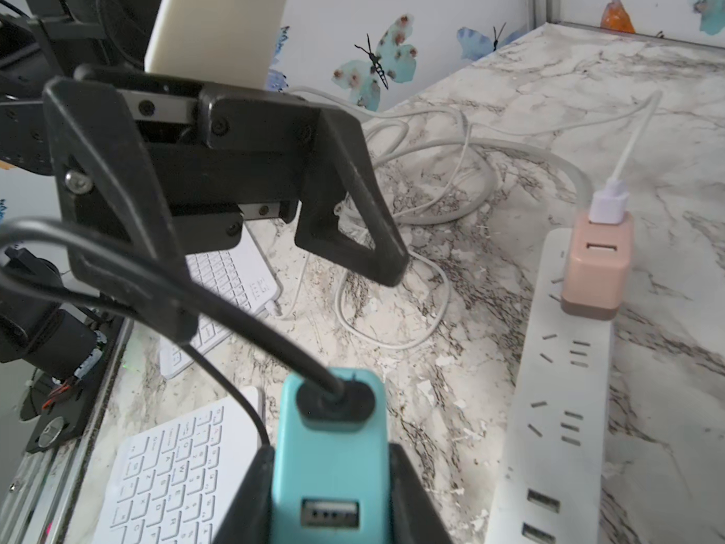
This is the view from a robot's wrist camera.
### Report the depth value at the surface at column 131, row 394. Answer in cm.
Roughly 35.0 centimeters

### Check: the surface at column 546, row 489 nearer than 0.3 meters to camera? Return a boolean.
True

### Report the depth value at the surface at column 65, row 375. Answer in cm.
Roughly 36.6 centimeters

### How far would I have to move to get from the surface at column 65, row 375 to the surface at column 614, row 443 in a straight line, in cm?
Roughly 50.3 centimeters

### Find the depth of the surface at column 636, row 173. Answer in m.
Roughly 0.319 meters

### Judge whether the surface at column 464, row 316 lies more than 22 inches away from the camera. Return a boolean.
False

